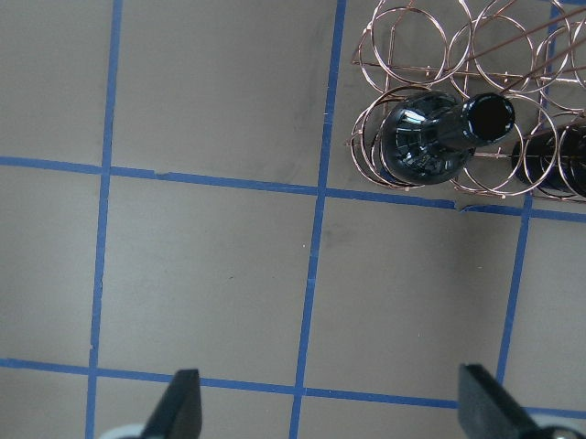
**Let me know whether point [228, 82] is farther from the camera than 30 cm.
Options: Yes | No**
Yes

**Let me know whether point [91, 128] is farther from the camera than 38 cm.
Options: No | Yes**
Yes

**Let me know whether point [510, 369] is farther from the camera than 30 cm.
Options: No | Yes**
Yes

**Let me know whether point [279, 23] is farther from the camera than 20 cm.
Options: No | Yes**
Yes

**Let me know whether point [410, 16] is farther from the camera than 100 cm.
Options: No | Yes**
No

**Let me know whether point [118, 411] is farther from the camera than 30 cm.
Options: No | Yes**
Yes

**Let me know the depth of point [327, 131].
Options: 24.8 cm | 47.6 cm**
47.6 cm

